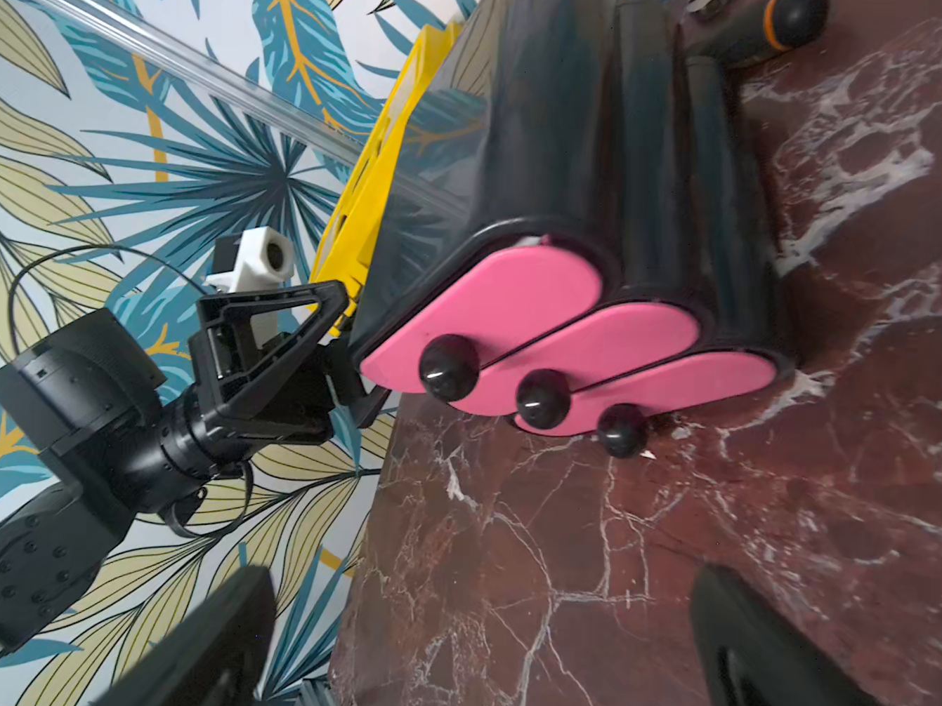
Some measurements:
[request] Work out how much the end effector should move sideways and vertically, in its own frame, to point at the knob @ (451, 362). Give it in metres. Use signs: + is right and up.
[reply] [-0.014, -0.025]
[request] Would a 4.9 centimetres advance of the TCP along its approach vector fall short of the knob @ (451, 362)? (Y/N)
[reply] Y
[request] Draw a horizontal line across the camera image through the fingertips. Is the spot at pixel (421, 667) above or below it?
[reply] below
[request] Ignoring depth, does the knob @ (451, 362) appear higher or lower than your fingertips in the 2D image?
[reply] higher
